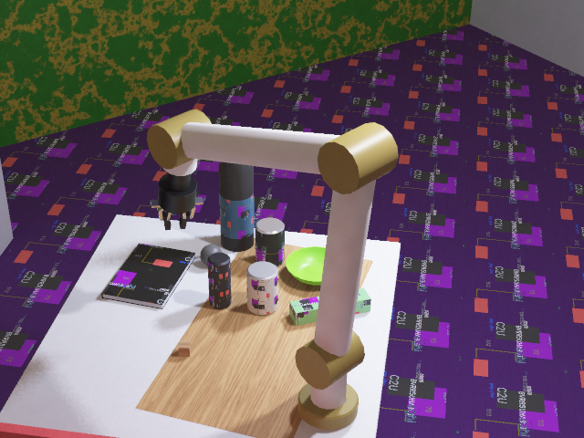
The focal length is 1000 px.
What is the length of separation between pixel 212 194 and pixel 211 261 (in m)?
2.22

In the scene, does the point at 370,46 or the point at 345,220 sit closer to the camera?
the point at 345,220

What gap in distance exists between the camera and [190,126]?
202.7 centimetres

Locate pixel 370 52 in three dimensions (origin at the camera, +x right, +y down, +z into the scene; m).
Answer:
(0.462, -0.987, 5.944)

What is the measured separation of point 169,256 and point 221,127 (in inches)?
26.39

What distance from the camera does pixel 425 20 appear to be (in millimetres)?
6118

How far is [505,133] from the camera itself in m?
5.08

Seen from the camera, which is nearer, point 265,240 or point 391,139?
point 391,139

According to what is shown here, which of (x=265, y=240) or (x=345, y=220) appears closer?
(x=345, y=220)

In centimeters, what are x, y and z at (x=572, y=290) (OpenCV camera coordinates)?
(110.5, 28.2, 395.1)

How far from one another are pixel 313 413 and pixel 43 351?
64.6cm

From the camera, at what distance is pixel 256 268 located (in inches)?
92.52

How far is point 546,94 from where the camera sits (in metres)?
5.48

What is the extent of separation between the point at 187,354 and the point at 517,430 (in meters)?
1.48

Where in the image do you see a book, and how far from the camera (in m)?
(149, 276), 2.485 m

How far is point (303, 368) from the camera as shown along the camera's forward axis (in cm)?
202.2

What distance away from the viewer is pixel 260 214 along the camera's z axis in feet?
14.43

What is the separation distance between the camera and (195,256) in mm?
2581
